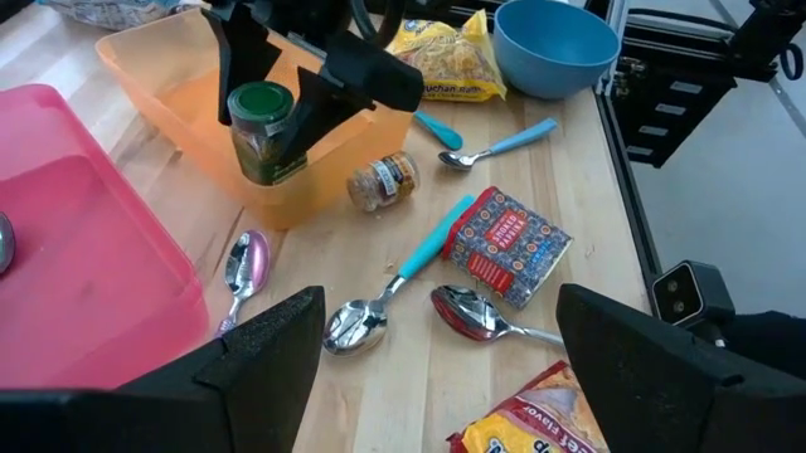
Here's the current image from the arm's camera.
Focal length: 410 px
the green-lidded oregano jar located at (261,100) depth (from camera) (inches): 11.1
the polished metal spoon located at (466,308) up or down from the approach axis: down
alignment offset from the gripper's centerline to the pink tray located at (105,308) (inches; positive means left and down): [9.0, 3.9]
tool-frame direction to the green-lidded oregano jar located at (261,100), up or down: up
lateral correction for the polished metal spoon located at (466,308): right
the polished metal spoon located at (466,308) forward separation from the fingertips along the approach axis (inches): 6.6
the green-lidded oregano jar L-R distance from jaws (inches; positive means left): 4.4
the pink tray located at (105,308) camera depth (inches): 11.5
